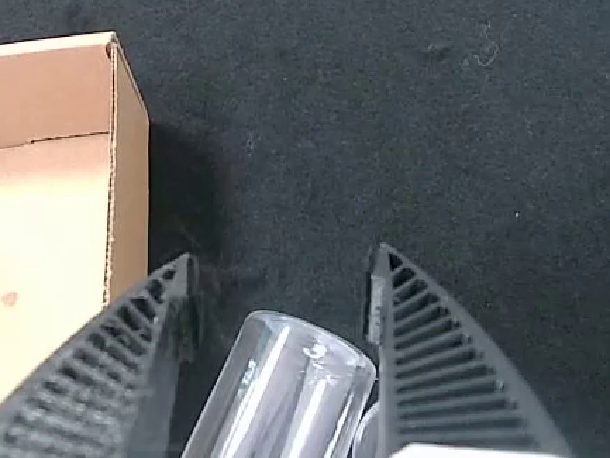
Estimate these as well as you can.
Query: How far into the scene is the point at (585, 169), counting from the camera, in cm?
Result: 23.7 cm.
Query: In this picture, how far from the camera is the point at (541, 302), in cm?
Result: 21.7 cm.
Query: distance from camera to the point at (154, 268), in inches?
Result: 9.0 in.
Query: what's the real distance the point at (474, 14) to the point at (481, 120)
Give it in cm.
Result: 5.4 cm.
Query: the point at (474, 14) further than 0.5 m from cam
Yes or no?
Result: No.
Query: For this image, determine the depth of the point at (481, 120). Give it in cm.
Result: 24.9 cm.
